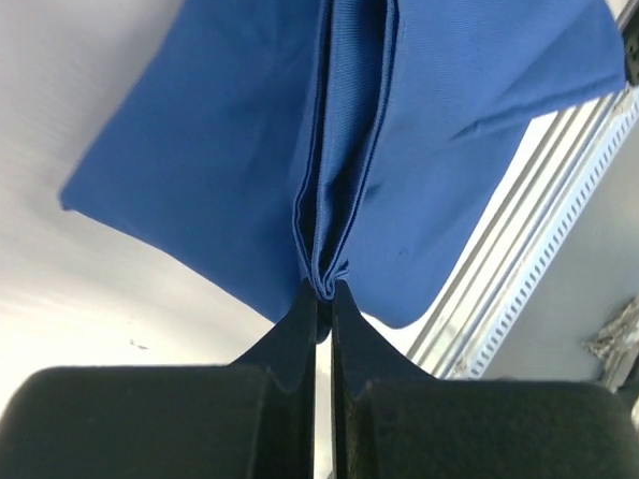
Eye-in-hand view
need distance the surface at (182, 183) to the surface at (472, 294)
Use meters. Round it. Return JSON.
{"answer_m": 0.33}
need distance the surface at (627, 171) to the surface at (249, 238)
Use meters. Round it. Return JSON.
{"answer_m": 0.55}
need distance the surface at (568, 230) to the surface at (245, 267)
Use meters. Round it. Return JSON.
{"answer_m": 0.44}
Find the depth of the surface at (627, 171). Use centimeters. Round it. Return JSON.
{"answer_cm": 54}
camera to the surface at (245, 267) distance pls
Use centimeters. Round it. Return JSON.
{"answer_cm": 24}
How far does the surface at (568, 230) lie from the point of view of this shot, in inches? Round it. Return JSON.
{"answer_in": 20}
